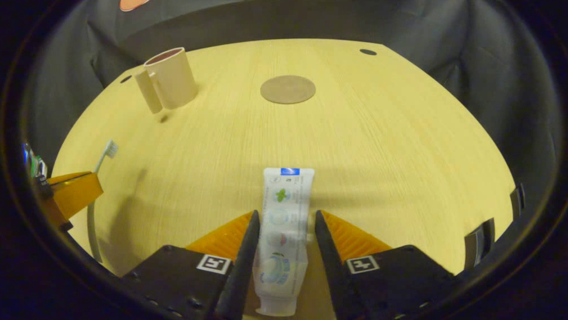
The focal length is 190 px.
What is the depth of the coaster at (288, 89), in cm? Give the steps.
Real size ≈ 9.4 cm
Edge pixels: (260, 89), (315, 89)
Size in pixels = 315 − 260 = 55 px
Distance = focal length × real size ÷ size in pixels = 190 × 9.4 ÷ 55 = 32.5 cm
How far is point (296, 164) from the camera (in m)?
0.20
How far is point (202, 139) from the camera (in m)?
0.23
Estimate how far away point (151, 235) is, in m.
0.14
